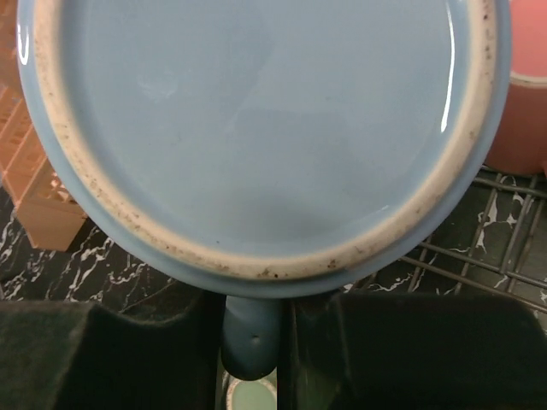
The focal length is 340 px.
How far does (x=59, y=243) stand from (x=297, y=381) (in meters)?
0.521

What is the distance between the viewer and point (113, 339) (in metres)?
0.040

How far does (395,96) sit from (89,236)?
509 millimetres

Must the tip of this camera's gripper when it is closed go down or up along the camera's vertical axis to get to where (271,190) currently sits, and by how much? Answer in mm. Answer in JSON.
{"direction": "up", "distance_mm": 20}

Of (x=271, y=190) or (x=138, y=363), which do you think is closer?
(x=138, y=363)

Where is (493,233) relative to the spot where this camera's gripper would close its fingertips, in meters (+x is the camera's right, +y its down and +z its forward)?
(0.164, 0.001, 0.087)

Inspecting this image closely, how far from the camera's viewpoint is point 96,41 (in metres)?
0.069

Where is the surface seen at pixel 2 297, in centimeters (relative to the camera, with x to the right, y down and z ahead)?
(-46.2, 15.2, 56.6)

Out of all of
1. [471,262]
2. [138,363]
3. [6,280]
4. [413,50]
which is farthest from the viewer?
[6,280]

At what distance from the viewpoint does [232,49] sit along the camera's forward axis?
70 millimetres

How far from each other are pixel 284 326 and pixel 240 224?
0.041 metres

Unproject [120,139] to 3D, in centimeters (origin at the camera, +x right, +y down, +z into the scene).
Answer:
(-3.1, -1.4, 6.9)

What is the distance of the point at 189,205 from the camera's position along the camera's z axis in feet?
0.225

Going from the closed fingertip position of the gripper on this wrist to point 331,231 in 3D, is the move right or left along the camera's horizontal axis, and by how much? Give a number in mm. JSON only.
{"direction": "right", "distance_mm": 20}

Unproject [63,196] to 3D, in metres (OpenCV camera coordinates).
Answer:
(-0.291, -0.017, 0.461)

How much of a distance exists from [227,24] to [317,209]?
0.043 m

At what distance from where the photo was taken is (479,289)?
23.2cm

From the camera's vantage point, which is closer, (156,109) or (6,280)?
(156,109)

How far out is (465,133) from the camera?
0.217ft

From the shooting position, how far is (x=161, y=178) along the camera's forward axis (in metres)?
0.069

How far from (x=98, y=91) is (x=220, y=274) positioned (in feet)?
0.149

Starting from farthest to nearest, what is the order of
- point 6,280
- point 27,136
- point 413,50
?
point 6,280, point 27,136, point 413,50

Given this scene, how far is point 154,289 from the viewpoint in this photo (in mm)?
391

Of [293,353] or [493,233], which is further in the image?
[493,233]

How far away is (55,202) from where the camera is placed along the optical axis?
0.453 m

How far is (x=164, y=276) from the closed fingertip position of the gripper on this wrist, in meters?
0.273

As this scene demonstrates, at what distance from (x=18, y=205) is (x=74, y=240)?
0.094 m
